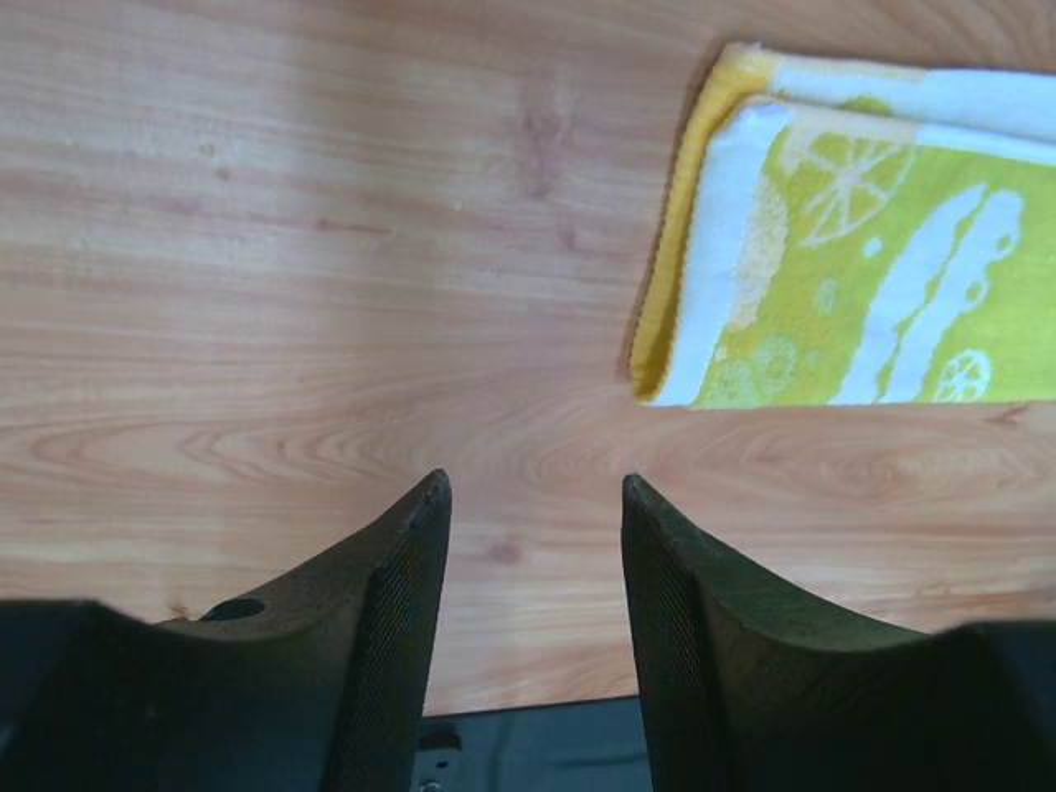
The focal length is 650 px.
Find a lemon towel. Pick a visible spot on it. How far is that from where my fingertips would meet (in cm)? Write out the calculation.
Where the fingertips would meet: at (534, 489), depth ≈ 14.9 cm
Lemon towel: at (855, 251), depth ≈ 22.7 cm
Forward = object depth - fingertip depth = 22.7 - 14.9 = 7.8 cm
Right of the fingertips ≈ 11.4 cm
Down from the fingertips ≈ -7.3 cm
Distance = sqrt(forward^2 + right^2 + down^2) = sqrt(7.8^2 + 11.4^2 + (-7.3)^2) = 15.6 cm
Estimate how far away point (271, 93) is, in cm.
16.8
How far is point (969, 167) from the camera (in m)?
0.226
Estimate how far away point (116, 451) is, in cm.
21.0
